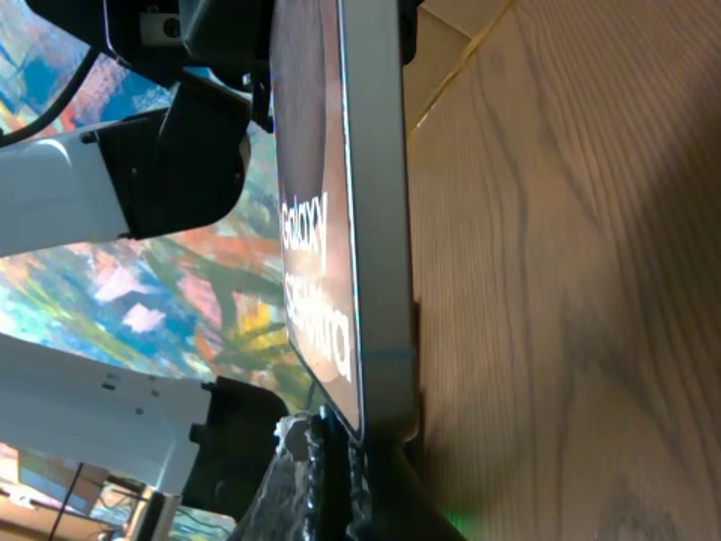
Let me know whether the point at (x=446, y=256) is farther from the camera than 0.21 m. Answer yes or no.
Yes.
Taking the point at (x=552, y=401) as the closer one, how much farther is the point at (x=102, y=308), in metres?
0.956
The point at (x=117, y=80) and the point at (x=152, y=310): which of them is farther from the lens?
point at (x=152, y=310)
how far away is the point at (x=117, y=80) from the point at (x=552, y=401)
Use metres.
0.809
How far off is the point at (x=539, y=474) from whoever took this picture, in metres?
0.284
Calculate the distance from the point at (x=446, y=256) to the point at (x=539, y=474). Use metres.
0.251
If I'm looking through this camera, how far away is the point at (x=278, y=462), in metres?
0.074
